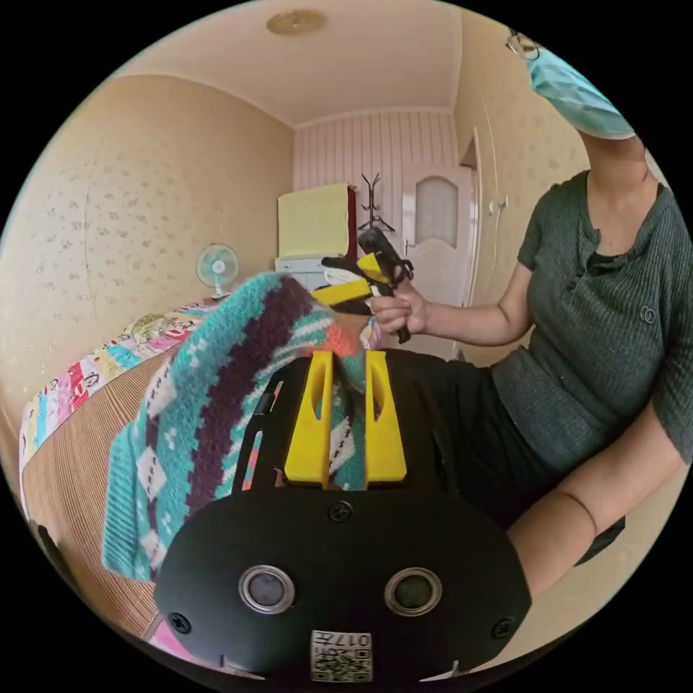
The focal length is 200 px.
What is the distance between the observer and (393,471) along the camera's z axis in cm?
6.3

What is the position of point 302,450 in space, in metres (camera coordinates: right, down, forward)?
(-0.017, 0.036, 0.069)

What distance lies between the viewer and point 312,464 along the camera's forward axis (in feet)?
0.214

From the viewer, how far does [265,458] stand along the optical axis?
6.5cm

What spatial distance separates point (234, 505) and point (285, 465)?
23 millimetres

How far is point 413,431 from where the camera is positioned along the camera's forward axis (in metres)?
0.076

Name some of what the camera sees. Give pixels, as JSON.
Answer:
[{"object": "white door", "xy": [437, 231]}, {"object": "coat stand", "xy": [373, 206]}, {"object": "small fan", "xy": [217, 267]}, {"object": "green sweater", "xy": [210, 403]}]

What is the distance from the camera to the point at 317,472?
6.3 centimetres

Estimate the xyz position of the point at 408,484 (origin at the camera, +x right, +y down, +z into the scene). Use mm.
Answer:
(20, 44, 59)

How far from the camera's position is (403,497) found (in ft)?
0.162

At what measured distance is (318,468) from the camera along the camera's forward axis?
64 millimetres

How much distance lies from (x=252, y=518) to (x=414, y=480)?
0.053 metres

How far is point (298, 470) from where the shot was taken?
0.207ft

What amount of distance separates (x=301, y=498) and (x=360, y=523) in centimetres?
1.8
